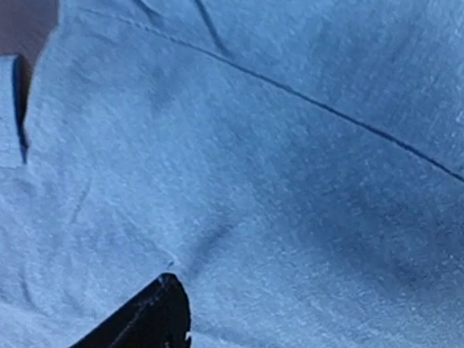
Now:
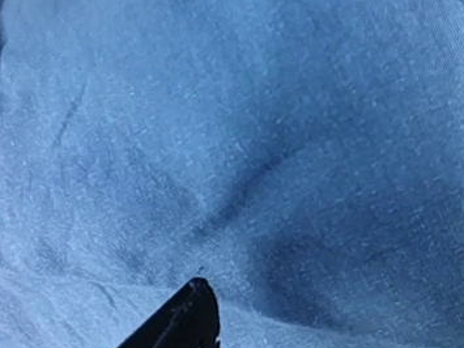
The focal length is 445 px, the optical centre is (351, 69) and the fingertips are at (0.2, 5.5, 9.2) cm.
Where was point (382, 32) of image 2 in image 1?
[283, 139]
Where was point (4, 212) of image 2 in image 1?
[36, 272]
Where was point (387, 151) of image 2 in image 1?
[299, 222]
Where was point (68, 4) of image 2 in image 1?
[74, 119]
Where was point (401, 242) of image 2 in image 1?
[319, 288]
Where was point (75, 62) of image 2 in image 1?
[82, 161]
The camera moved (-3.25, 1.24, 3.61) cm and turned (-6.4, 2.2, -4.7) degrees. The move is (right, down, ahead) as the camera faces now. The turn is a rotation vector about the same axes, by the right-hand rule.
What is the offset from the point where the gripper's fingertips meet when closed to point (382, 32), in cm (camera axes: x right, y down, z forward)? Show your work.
Match in image 1: (283, 139)
Lens distortion: small
With the camera's turn undone = (283, 139) rotated by (6.4, -2.2, 4.7) degrees = (263, 83)
Disparity in x = 263 − 382 = -119 px
Pixels from centre = 263 − 351 = -88 px
Depth = (focal length × move right − pixels from centre × move ahead) / disparity = (445 × (-3.25) − (-88) × 3.61) / (-119) = (-1446.25 − (-317.68)) / (-119) = -1128.57 / (-119) = 9.5 cm
Right of the camera = (x − centre x) × depth / focal length = (382 − 351) × 9.5 / 445 = 0.7 cm
Down from the camera = (y − centre y) × depth / focal length = (32 − 69) × 9.5 / 445 = -0.8 cm
Offset = (right, down, depth) − fingertips = (0.7, -0.8, 9.5) − (0.2, 5.5, 9.2) = (0.5, -6.3, 0.3) cm
Between the fingers? no
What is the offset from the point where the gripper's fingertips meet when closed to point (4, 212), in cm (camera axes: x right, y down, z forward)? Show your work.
Match in image 1: (36, 272)
Lens distortion: too large to triangulate
Depth ≈ 10.3 cm
Right of the camera ≈ -10.7 cm
Down from the camera ≈ 4.4 cm
Offset = (right, down, depth) − fingertips = (-10.7, 4.4, 10.3) − (0.2, 5.5, 9.2) = (-10.9, -1.1, 1.1) cm
Between the fingers? no
